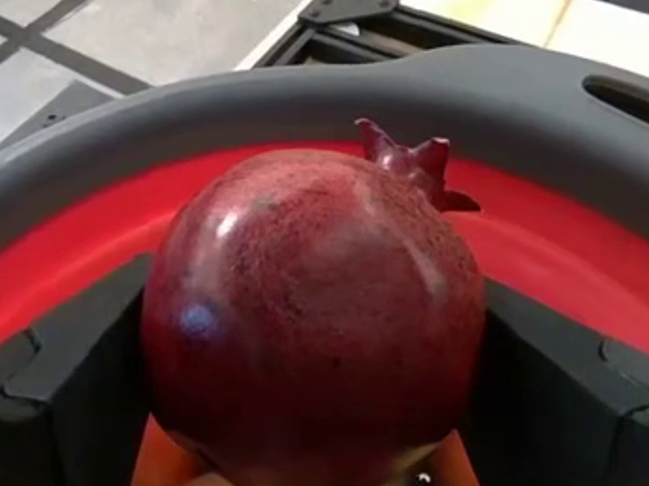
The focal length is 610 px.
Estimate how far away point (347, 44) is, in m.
0.46
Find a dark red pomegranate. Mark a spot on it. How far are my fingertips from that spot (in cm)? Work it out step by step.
Where the fingertips would meet: at (299, 294), depth ≈ 11.0 cm
Dark red pomegranate: at (316, 298), depth ≈ 7.3 cm
Ahead = object depth − fingertip depth = 7.3 − 11.0 = -3.7 cm
Right of the fingertips ≈ -0.1 cm
Down from the fingertips ≈ -0.6 cm
Straight-line distance = √(ahead² + right² + down²) = √((-3.7)² + (-0.1)² + (-0.6)²) = 3.7 cm
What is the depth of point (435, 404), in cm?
7.6
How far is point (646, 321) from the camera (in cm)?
12.4
